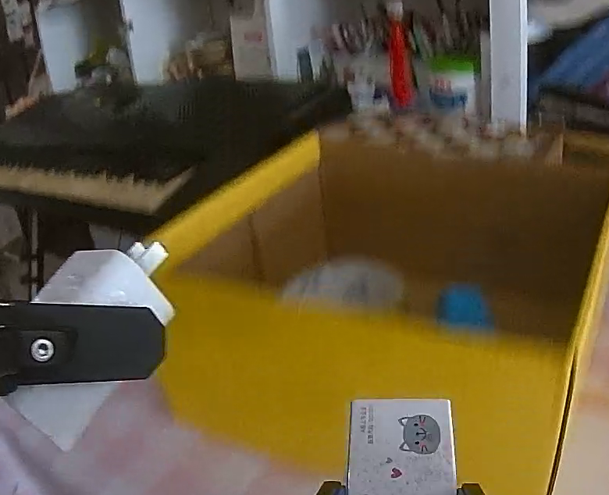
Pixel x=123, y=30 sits 111.2 centimetres from the camera.
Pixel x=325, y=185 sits 46.8 centimetres from the camera.
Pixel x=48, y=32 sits 131.5 centimetres from the camera.
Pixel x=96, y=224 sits 74.9 centimetres from the camera.
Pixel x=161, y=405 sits 37.2 centimetres from the camera.
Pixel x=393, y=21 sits 69.2 centimetres from the camera.
